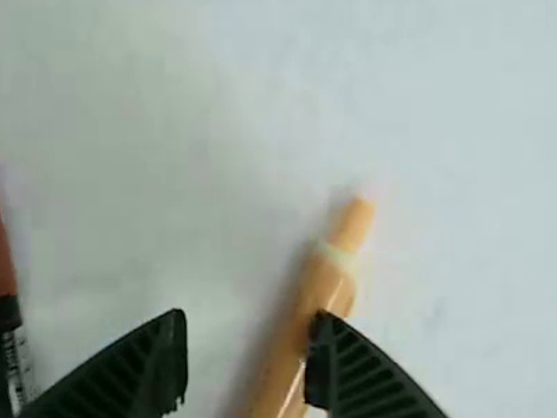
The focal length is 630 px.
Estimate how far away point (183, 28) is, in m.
0.150
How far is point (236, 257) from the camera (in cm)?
16.6
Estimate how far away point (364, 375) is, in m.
0.115
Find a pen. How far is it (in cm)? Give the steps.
Pixel: (276, 410)
Endpoints: (253, 387), (304, 411)
Span in pixels = √((304 - 253)² + (411 - 387)²) = 56 px
Actual span ≈ 1.5 cm
Depth = focal length × actual span / span in pixels = 630 × 1.5 / 56 = 16.9 cm
